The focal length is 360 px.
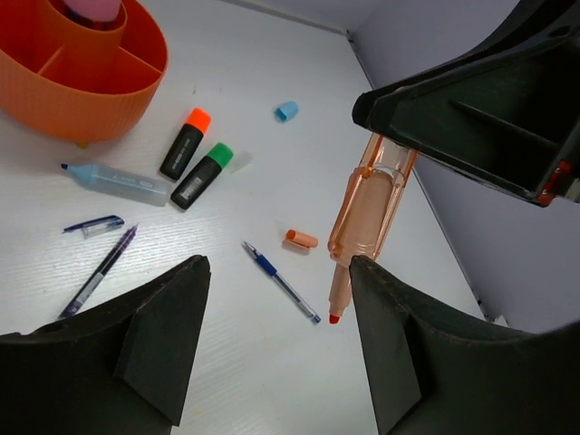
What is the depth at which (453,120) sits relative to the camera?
0.15m

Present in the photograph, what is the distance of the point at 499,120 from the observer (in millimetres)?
147

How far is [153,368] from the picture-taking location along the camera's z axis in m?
0.09

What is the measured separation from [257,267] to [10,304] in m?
0.23

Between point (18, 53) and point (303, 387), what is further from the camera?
point (303, 387)

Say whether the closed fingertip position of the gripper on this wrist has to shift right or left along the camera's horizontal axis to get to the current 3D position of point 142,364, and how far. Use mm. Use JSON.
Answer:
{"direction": "left", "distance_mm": 31}

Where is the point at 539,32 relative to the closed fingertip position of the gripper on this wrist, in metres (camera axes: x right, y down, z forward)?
(0.119, -0.104, 0.012)

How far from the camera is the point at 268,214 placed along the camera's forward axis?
0.47 metres

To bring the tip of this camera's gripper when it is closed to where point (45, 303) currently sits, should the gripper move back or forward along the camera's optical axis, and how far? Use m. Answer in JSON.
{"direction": "forward", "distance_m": 0.138}

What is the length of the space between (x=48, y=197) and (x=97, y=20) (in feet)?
0.52

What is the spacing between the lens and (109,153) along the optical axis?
1.211ft

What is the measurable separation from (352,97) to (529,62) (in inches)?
23.95

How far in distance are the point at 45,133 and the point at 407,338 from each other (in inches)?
14.26

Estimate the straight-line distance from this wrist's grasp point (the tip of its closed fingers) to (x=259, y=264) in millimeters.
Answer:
282

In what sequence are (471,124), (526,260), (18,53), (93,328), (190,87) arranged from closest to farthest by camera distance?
(93,328), (471,124), (18,53), (190,87), (526,260)

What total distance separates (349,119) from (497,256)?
0.41 m

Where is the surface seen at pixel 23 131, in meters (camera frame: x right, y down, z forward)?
(-0.252, -0.085, 0.328)

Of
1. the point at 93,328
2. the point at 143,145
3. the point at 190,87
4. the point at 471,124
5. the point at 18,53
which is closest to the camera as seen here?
the point at 93,328

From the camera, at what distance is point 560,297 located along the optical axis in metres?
0.65

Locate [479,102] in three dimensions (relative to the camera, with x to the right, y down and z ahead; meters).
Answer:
(0.078, -0.050, 0.147)

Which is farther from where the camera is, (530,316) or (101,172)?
(530,316)

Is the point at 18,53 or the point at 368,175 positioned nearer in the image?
the point at 368,175

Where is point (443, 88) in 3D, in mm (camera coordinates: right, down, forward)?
(62, -55, 144)

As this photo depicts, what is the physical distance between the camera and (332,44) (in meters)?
0.76

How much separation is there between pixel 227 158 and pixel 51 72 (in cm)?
20.2

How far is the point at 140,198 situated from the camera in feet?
1.21

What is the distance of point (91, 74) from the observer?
1.035ft
